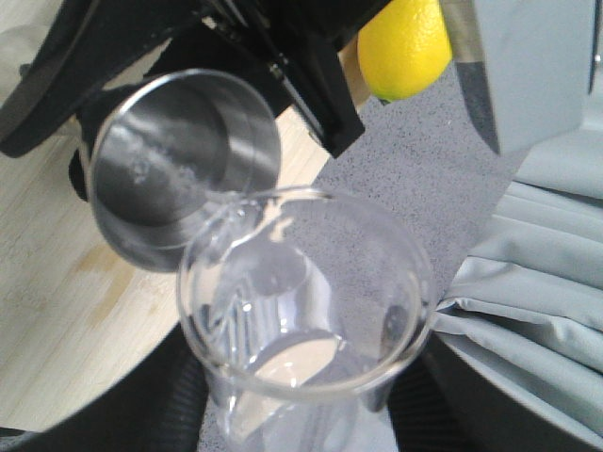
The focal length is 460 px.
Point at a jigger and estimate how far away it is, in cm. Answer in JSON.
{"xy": [179, 155], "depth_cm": 11.7}
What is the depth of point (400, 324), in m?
0.102
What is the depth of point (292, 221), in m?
0.116
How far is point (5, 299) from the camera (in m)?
0.228
